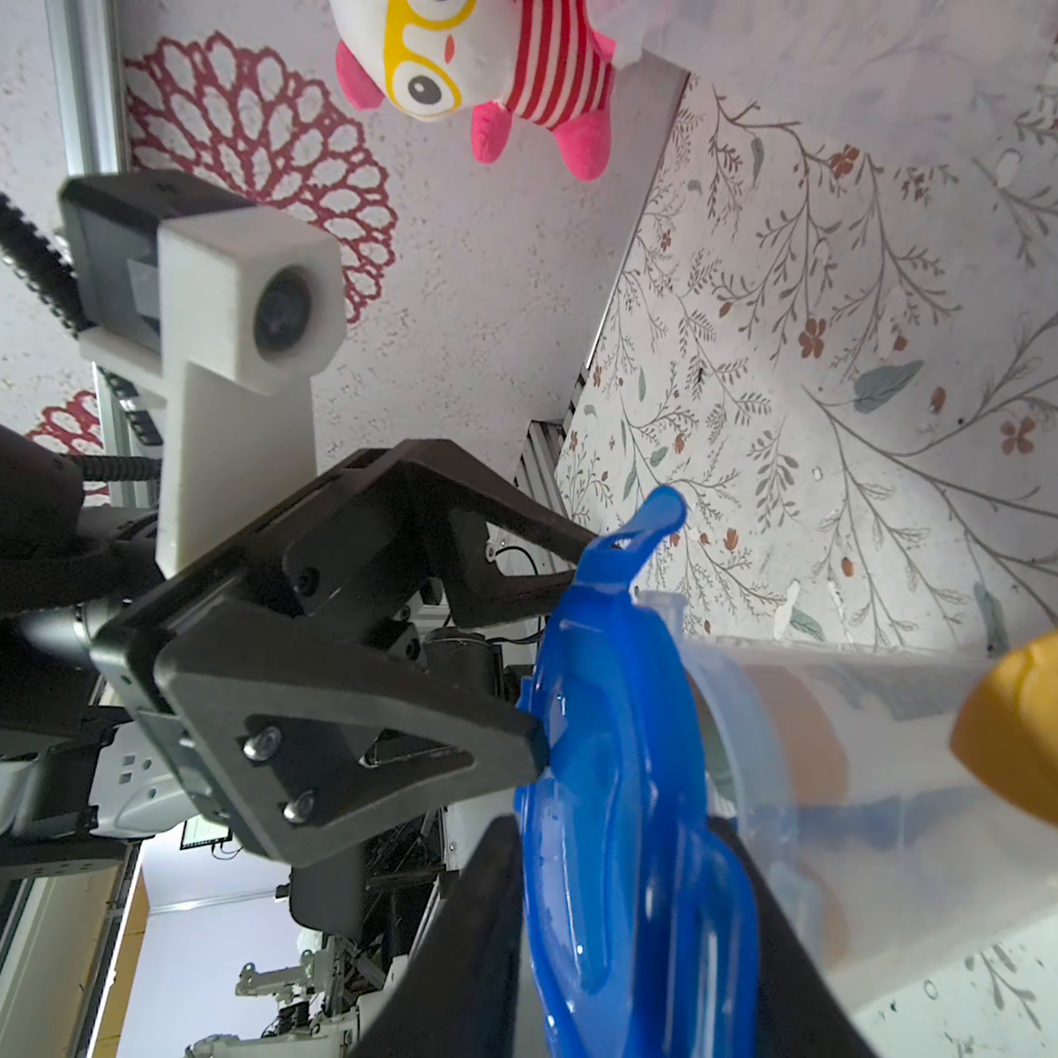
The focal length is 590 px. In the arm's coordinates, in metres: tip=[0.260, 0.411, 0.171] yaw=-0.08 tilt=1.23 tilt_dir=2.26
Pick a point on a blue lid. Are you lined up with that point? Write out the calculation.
Blue lid: at (637, 890)
Going straight down, the gripper lands at: (620, 854)
Gap right in the image ≈ 0.008 m
Gap up in the image ≈ -0.002 m
Image right, in the arm's axes = (cos(yaw), sin(yaw)) = (cos(-0.08), sin(-0.08)) = (0.997, -0.080)
Image up, in the arm's axes = (-sin(yaw), cos(yaw)) = (0.080, 0.997)
Move = gap right × image right + gap up × image up = 0.008 × (0.997, -0.080) + (-0.002) × (0.080, 0.997) = (0.008, -0.003) m
Target = tip + move = (0.260, 0.411) + (0.008, -0.003) = (0.268, 0.408) m
Distance to move = √(0.008² + (-0.003)²) = 0.009 m
Lined up (within 0.02 m)? 0.009 < 0.02, so yes
